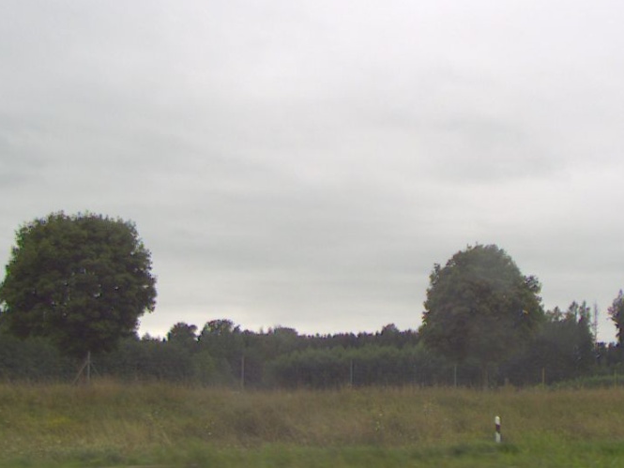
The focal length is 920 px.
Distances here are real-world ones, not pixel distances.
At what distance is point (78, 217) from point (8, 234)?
2.98 metres

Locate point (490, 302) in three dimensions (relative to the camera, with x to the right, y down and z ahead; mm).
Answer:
(9372, 3506, 48929)

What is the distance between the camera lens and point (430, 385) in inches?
1447

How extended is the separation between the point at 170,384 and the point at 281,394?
399 cm

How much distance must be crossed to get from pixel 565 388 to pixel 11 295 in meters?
23.7

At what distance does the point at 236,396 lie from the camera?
31.1 metres

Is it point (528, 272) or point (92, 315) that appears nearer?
point (92, 315)

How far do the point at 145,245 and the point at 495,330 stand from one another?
62.5 feet

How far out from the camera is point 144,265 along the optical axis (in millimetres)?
39194

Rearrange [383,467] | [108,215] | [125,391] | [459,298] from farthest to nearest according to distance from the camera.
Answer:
[459,298]
[108,215]
[125,391]
[383,467]

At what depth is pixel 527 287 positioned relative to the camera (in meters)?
48.4

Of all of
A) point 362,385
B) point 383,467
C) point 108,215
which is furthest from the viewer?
point 108,215

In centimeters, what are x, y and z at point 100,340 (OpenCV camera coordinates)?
(-922, 444, 3980)

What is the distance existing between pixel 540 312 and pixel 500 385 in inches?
446

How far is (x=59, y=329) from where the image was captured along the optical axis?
36.7 m

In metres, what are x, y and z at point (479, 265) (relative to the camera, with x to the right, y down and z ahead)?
(8.82, 1.65, 49.43)

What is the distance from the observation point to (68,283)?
121 ft

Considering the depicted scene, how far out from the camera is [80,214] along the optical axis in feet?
132

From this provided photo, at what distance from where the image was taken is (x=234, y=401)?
1156 inches

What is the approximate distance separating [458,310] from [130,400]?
2349cm

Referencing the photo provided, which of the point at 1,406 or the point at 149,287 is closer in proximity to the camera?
the point at 1,406

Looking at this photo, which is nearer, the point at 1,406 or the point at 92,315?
the point at 1,406

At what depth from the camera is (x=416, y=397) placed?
35014 mm
